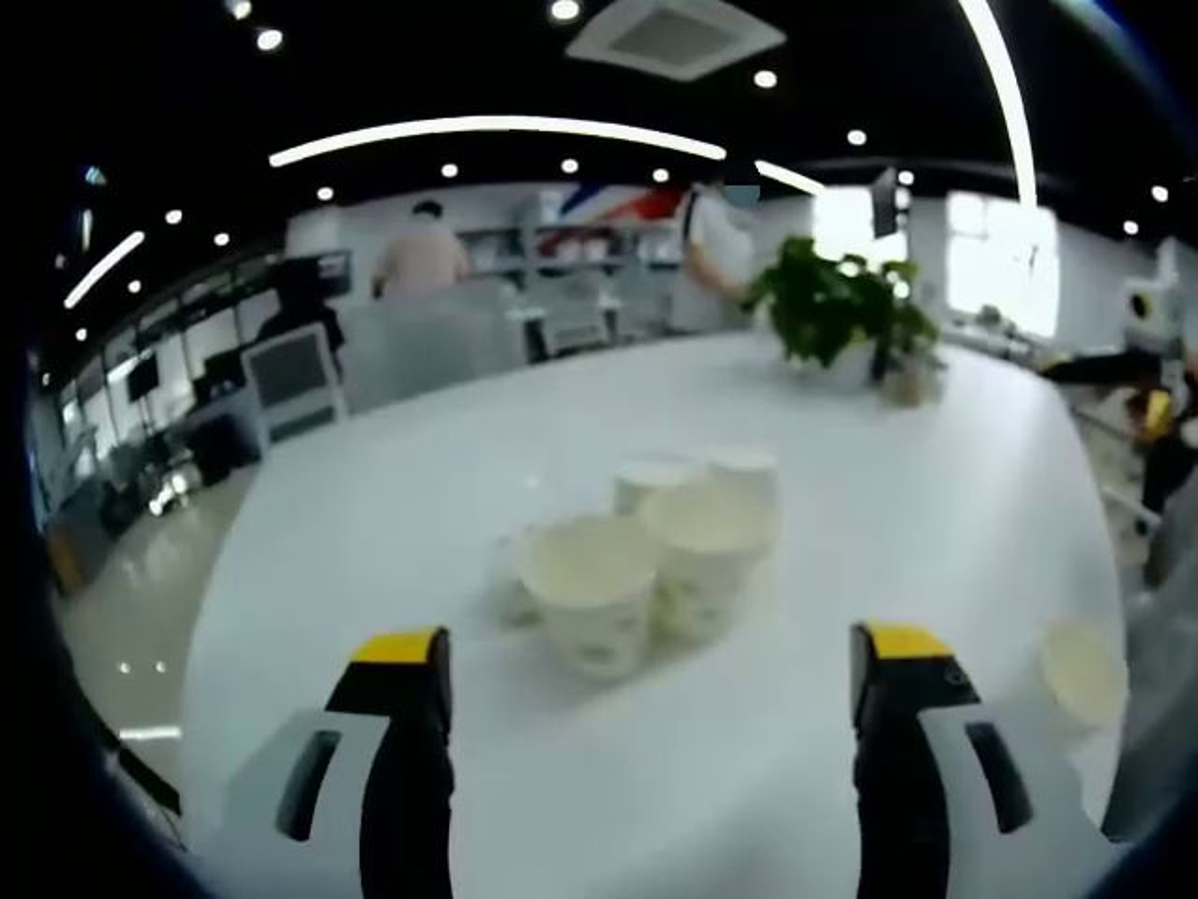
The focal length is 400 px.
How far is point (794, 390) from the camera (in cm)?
71.1
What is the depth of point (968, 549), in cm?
27.2
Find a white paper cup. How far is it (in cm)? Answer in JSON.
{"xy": [588, 570], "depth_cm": 18.9}
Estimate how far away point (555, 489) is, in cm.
41.6
